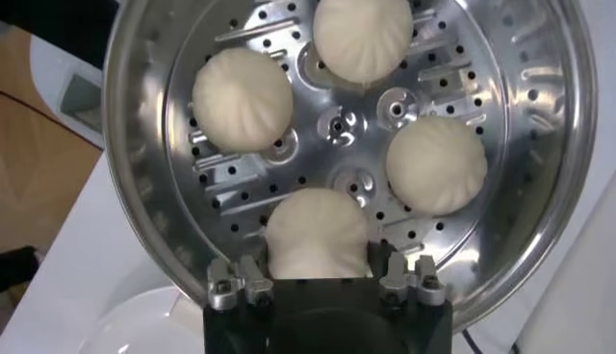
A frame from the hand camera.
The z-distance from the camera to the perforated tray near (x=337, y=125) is 10.2 in.
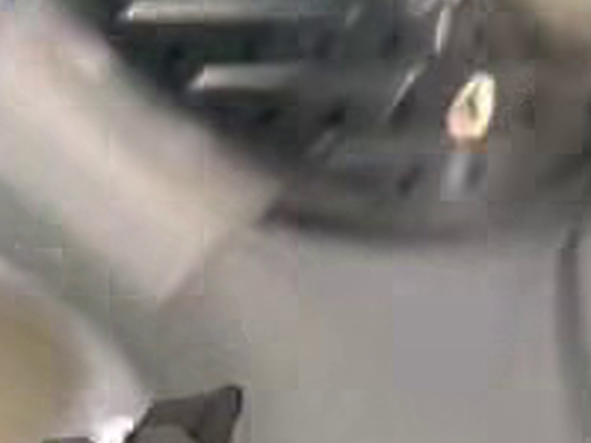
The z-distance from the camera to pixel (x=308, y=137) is 12.9 in.
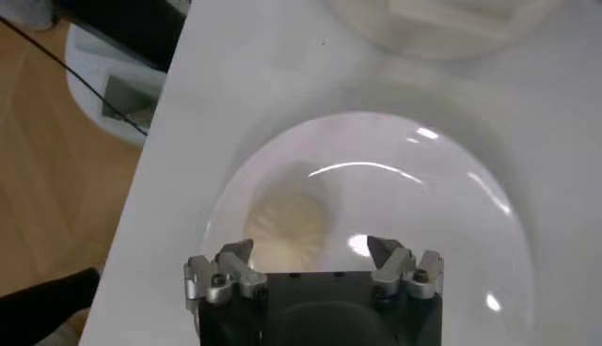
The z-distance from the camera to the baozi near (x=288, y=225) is 12.6 in.
